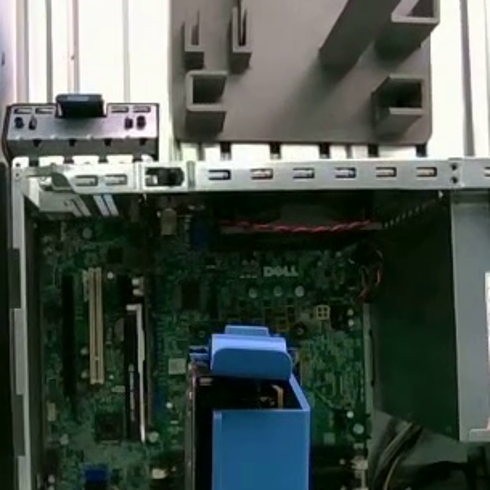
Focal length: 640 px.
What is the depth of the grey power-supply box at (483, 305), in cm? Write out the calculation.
Real span ≈ 13.6 cm
Endpoints: (482, 195), (486, 441)
Span in pixels = sqrt((486 - 482)^2 + (441 - 195)^2) = 246 px
Depth = focal length * real span / span in pixels = 640 * 13.6 / 246 = 35.4 cm
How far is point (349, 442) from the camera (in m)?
0.485
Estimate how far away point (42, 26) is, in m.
0.495
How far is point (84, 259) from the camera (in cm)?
47.6
